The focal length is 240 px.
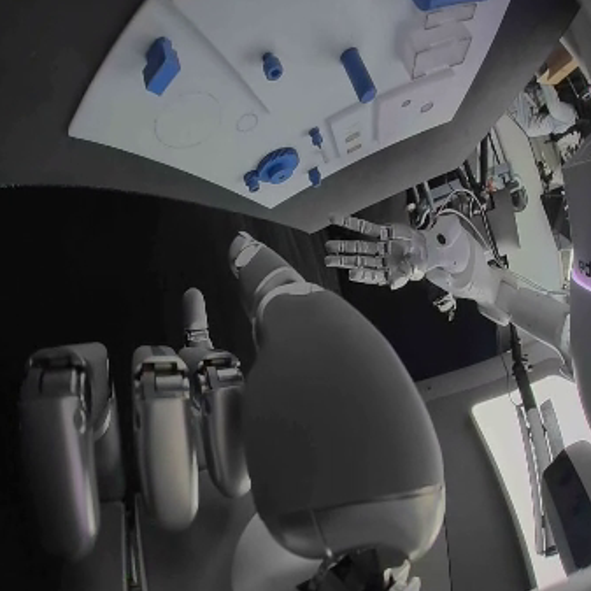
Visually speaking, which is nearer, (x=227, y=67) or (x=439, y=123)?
(x=227, y=67)

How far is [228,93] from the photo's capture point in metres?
0.169

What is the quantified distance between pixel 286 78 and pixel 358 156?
0.854 ft

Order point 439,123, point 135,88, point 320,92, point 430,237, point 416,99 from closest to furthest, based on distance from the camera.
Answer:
point 135,88
point 320,92
point 416,99
point 439,123
point 430,237

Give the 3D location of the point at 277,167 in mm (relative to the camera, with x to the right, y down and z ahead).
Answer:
(-20, -138, 303)

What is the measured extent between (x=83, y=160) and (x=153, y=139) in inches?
2.60

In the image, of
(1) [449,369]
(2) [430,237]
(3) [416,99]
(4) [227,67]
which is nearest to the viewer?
(4) [227,67]

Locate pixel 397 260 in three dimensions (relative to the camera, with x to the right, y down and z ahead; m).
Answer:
(0.187, -0.053, 0.417)

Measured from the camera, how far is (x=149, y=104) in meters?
0.136

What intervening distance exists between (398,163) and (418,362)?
2874 mm

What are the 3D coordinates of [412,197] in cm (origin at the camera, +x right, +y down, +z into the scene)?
(91.8, -61.2, 169.3)

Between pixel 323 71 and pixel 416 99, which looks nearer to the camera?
pixel 323 71

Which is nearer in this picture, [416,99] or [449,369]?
[416,99]

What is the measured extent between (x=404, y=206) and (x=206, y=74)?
1501 mm

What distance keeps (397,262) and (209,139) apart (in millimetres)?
347

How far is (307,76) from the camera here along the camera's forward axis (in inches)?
6.81

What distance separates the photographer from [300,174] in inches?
15.03

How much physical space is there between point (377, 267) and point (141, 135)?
38.7cm

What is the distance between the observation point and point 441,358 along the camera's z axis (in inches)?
106.83

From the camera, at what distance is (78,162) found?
0.137 meters

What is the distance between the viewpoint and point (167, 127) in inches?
6.53

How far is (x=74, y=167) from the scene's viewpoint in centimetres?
13.8

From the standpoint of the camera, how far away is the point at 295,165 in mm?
320
